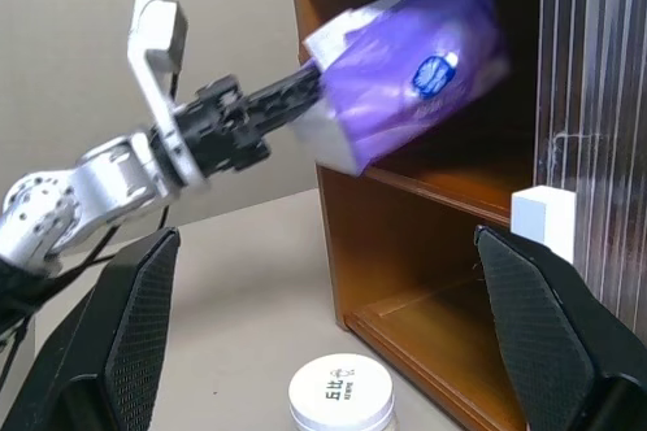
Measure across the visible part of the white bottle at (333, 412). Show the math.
True size ~ 4.9 cm
Endpoints: (294, 417), (393, 407)
Size in pixels = sqrt((393 - 294)**2 + (417 - 407)**2) = 100 px
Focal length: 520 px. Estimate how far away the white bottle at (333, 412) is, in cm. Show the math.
Distance from the camera = focal length * true size / size in pixels = 520 * 4.9 / 100 = 25.5 cm
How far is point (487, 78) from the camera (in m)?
0.31
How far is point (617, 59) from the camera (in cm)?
18.4
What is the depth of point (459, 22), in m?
0.28
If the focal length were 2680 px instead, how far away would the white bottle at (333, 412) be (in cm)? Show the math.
Distance from the camera = focal length * true size / size in pixels = 2680 * 4.9 / 100 = 131.3 cm
